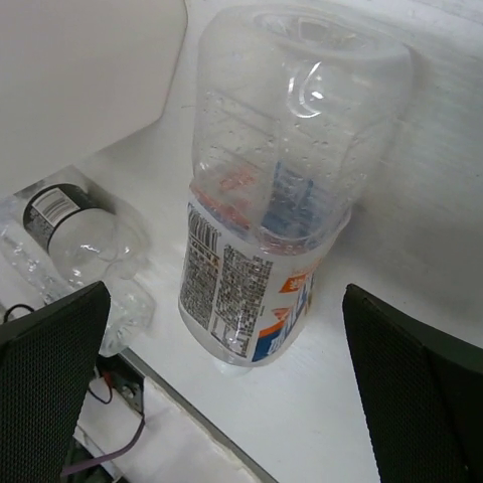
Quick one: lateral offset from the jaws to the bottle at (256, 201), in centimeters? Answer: Right: 1.2cm
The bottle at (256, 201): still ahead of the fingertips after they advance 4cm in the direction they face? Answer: Nope
